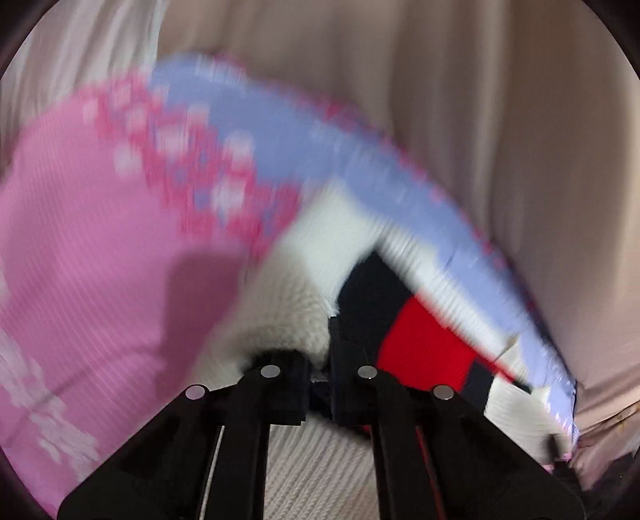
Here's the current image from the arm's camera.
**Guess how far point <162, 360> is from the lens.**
12.3cm.

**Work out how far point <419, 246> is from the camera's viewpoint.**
25.7cm.

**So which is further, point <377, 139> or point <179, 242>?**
Point <377, 139>.

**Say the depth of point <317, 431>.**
13.8cm.

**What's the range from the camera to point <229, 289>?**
16.6cm.

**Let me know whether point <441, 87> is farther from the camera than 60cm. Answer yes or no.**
No.

